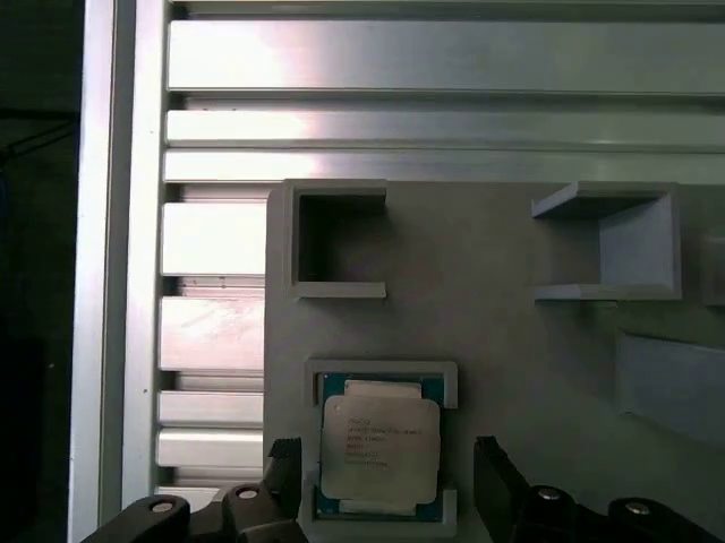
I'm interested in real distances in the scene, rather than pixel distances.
The straight-line distance between point (503, 184) and point (109, 464) is 201 mm.
Between point (39, 157) and point (531, 296), the nearer to the camera turns out to be point (531, 296).
From where the picture was taken, point (386, 477) is about 163 mm away.
Point (451, 259) is at a depth of 181 mm.
Measured in 3D, the distance from point (531, 296) to point (386, 477) is 90 mm.
In camera coordinates, point (109, 464) has a depth of 188 mm.
Between point (39, 157) and point (451, 259), the distance is 1230 mm.
